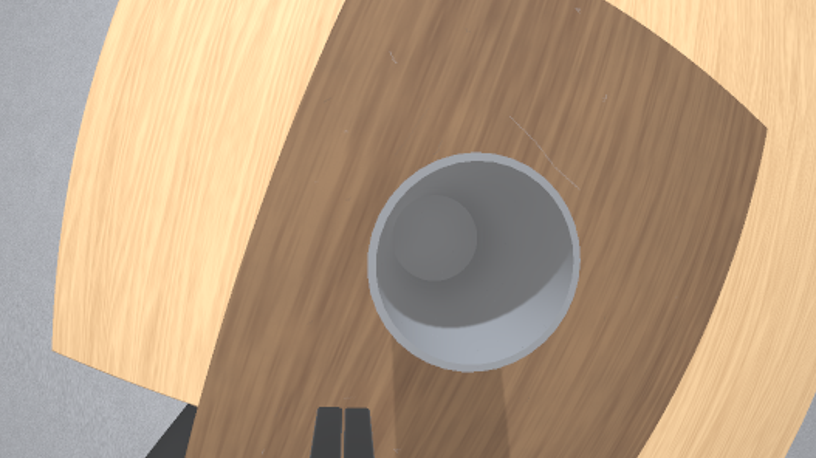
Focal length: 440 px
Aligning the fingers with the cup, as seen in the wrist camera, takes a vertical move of 0.051 meters up.
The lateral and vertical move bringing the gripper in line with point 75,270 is 0.191 meters to the left and 0.046 meters up.
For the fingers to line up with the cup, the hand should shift 0.075 meters to the right.
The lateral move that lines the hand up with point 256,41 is 0.054 meters to the left.
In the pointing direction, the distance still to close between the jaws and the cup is 0.098 meters.
